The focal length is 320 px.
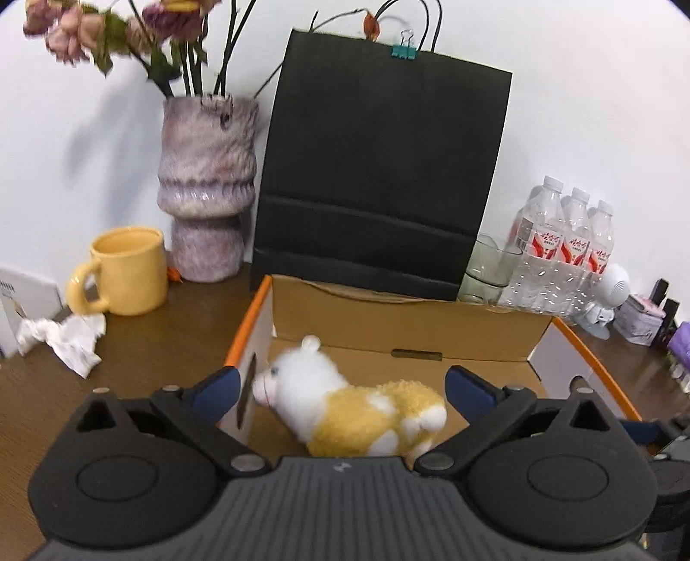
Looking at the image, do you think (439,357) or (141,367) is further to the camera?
(439,357)

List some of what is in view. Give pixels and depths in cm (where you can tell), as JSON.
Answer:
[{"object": "black paper bag", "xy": [380, 173], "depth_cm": 33.5}, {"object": "yellow mug", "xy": [127, 270], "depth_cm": 29.1}, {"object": "green binder clip", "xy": [404, 51], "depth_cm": 27.9}, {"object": "brown wooden table", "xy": [151, 345], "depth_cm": 28.4}, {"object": "small white figurine", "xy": [608, 298], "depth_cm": 43.6}, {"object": "glass cup", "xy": [487, 270]}]

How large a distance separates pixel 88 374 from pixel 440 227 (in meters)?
0.402

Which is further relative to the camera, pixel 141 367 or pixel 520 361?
pixel 520 361

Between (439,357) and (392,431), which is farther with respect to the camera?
(439,357)

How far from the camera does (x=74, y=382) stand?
212mm

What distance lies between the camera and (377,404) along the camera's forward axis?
0.647ft

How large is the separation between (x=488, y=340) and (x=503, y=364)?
46 mm

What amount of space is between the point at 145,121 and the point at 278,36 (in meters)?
0.257

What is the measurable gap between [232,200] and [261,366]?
206mm

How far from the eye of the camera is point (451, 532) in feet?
0.129

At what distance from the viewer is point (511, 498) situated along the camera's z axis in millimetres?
44

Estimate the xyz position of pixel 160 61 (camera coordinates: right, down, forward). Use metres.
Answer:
(-0.214, -0.267, 0.260)

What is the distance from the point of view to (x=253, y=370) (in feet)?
0.772

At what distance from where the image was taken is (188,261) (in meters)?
0.392

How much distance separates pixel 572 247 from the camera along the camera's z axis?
1.350 ft

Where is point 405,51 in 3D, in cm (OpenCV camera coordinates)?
(6.7, -26.2, 27.9)

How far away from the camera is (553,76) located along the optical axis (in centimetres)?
34.1
